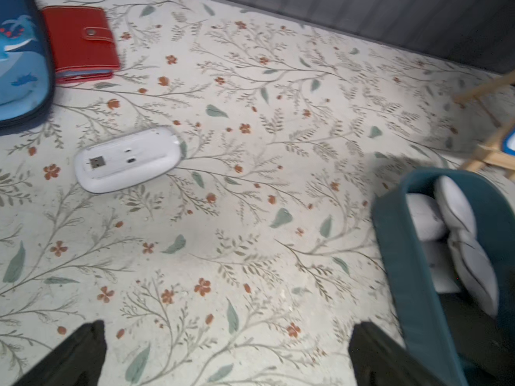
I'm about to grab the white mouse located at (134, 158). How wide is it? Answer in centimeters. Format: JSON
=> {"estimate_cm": 5.2}
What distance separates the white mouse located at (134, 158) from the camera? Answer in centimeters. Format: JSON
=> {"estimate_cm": 27.9}
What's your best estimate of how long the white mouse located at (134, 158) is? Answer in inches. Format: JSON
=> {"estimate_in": 4.3}
